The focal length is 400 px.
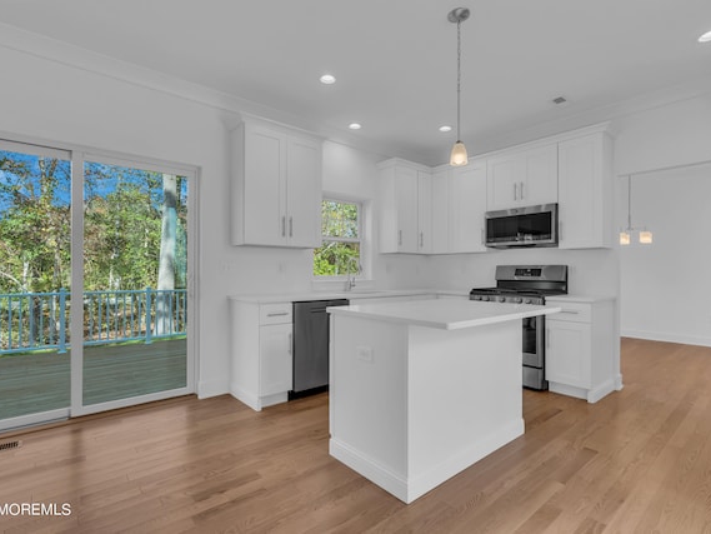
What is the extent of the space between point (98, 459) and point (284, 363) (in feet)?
4.90

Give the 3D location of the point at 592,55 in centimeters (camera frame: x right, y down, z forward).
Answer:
(181, -161, 306)

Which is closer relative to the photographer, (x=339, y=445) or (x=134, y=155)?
(x=339, y=445)

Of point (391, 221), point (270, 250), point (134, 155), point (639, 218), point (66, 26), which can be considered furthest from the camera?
point (639, 218)

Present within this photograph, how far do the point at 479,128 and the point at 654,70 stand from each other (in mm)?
1679

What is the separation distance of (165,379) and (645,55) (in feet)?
15.7

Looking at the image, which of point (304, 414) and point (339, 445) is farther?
point (304, 414)

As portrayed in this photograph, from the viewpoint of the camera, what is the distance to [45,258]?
299cm

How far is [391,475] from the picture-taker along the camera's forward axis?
2.10 m

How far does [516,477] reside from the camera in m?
2.27

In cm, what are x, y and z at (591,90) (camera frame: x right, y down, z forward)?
(216, -161, 367)

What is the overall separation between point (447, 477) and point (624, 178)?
3.48m

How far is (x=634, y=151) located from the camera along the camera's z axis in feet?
12.7

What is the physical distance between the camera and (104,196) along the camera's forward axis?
327 centimetres

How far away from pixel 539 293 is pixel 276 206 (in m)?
2.86

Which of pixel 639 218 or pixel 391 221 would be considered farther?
pixel 639 218

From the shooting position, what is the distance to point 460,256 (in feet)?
17.7

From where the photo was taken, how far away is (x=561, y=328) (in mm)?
3764

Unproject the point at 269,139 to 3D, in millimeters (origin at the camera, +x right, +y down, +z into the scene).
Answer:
(-827, -1217, 3750)

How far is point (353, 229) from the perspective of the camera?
5094 mm

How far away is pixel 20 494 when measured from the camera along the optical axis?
2.03 m

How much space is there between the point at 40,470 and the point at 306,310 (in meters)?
2.10

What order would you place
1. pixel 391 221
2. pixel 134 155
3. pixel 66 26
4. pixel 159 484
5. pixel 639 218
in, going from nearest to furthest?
pixel 159 484
pixel 66 26
pixel 134 155
pixel 391 221
pixel 639 218
